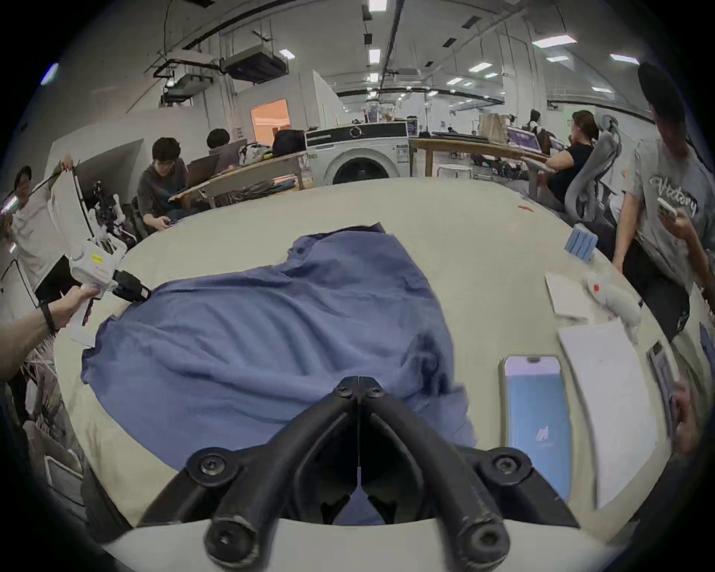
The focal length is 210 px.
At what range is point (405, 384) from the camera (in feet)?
0.491

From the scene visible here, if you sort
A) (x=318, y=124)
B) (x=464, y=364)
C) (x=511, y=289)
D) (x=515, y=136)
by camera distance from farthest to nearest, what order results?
(x=318, y=124) > (x=515, y=136) > (x=511, y=289) > (x=464, y=364)

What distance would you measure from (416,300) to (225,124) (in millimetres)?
6605

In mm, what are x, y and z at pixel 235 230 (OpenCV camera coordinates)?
(-361, -165, 549)

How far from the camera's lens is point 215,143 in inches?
48.70

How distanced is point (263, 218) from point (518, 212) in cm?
76.7

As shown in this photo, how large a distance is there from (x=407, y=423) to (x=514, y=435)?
0.423 ft

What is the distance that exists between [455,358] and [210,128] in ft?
22.555

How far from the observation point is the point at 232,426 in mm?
137

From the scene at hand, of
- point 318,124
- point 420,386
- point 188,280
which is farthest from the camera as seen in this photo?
point 318,124

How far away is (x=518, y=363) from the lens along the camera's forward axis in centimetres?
15.4

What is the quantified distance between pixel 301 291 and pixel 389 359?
14.7 centimetres

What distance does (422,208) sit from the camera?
1.639ft

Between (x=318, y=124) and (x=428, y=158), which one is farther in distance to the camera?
(x=318, y=124)

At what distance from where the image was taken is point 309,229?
461 millimetres

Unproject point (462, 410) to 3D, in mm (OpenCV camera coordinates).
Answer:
(82, 97, 133)

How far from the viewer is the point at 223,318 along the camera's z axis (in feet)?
0.803

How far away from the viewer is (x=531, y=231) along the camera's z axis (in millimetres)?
370

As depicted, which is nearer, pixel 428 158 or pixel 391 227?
pixel 391 227

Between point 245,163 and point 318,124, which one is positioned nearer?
point 245,163

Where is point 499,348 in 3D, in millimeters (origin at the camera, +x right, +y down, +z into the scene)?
(145, 63, 179)

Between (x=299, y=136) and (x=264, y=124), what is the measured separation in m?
5.489

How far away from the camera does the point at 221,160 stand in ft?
3.832
